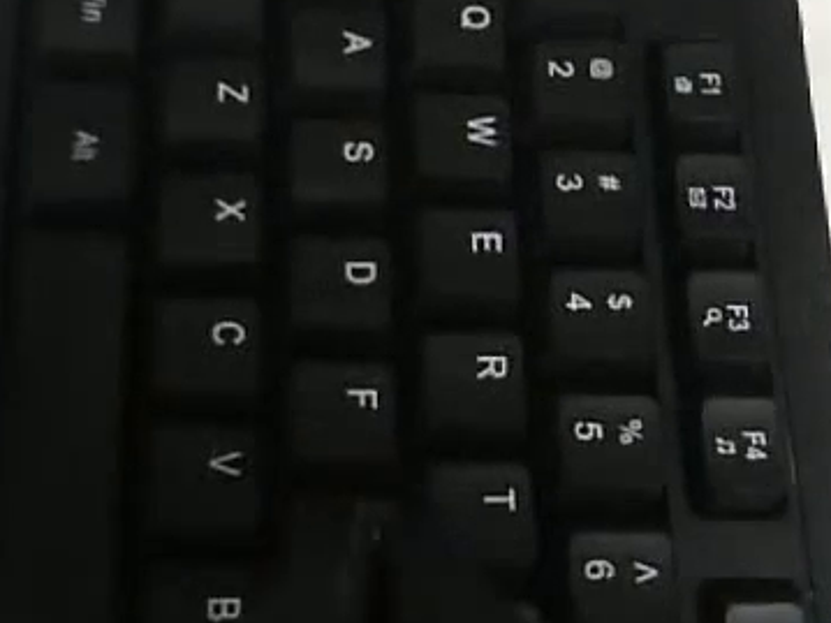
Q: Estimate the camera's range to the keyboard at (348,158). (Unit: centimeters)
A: 17.1 cm.
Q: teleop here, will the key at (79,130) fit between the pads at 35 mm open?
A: Yes.
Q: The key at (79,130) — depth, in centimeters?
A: 16.9 cm.
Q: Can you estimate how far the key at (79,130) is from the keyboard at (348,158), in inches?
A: 1.6 in.
